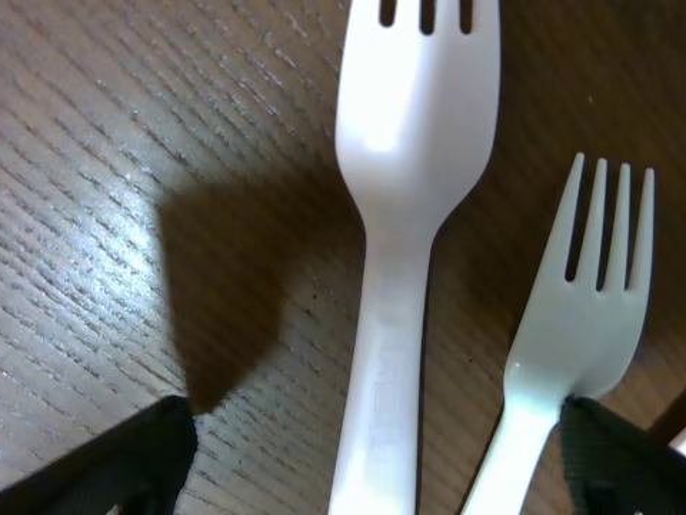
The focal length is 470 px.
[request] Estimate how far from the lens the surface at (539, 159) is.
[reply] 8.6 centimetres.
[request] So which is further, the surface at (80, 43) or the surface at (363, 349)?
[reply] The surface at (363, 349).
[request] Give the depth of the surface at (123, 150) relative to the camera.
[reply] 8.4 centimetres.
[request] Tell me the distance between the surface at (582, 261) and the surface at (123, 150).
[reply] 9.1 centimetres.
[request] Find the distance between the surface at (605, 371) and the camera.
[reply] 10.1 centimetres.
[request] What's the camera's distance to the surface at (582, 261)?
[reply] 9.4 centimetres.
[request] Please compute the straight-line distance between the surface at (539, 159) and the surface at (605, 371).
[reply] 5.2 centimetres.
